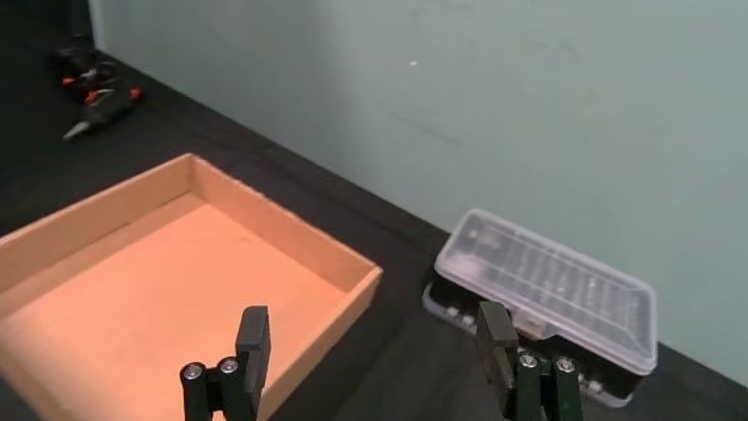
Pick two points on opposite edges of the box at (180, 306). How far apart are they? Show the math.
True size ≈ 22.0 cm
Endpoints: (11, 384), (330, 238)
Size in the image = √((330 − 11)² + (384 − 238)²) = 351 px
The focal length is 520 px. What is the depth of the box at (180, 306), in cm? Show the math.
Distance from the camera = focal length × true size / size in the image = 520 × 22.0 / 351 = 32.6 cm
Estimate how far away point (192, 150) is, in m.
0.533
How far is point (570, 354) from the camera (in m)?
0.357
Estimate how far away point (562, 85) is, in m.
0.646
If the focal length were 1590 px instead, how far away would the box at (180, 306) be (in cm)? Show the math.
Distance from the camera = focal length × true size / size in the image = 1590 × 22.0 / 351 = 99.7 cm
